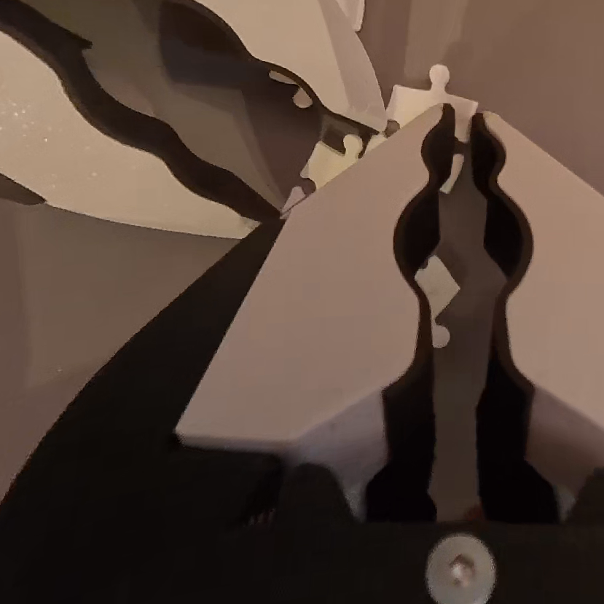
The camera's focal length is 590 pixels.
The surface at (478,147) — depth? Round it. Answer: 0.12 meters
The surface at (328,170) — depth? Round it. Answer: 0.17 meters
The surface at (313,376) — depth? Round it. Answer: 0.08 meters
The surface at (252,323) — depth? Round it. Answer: 0.08 meters
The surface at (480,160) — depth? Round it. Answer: 0.12 meters
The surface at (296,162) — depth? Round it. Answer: 0.18 meters
